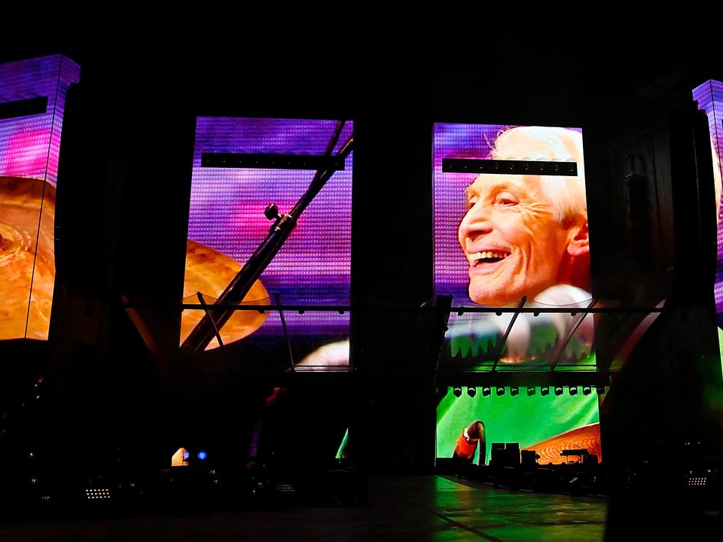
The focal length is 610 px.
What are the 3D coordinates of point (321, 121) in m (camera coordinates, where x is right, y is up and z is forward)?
(-1.25, 4.68, 19.13)

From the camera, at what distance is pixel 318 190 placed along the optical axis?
61.2ft

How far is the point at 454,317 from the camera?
16248mm

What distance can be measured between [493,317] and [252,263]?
714 cm

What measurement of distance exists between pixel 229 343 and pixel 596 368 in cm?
1068

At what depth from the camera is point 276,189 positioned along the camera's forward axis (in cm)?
1867

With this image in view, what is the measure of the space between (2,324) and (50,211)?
3.56m

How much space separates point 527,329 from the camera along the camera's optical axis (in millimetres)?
16676

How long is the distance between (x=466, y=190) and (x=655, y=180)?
5614 millimetres

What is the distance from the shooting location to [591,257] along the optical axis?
1859 centimetres

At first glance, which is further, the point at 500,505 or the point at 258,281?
the point at 258,281

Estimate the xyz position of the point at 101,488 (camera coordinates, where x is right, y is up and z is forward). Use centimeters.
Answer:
(-288, -241, 693)

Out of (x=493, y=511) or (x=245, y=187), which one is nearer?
(x=493, y=511)

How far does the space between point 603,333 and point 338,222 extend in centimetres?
842

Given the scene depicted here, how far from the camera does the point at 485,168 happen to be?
62.1 ft

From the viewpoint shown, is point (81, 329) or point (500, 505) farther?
point (81, 329)

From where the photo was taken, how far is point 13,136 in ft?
63.4

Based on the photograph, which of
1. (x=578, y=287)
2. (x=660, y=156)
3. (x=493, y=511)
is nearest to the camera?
(x=493, y=511)

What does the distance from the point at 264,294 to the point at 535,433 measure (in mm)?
9177

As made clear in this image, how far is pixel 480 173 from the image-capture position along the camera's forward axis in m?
18.9

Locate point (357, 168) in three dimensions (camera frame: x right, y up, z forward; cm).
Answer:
(-13, 320, 1906)

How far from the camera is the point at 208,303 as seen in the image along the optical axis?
51.5 feet

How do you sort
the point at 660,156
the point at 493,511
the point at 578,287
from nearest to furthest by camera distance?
the point at 493,511 → the point at 660,156 → the point at 578,287
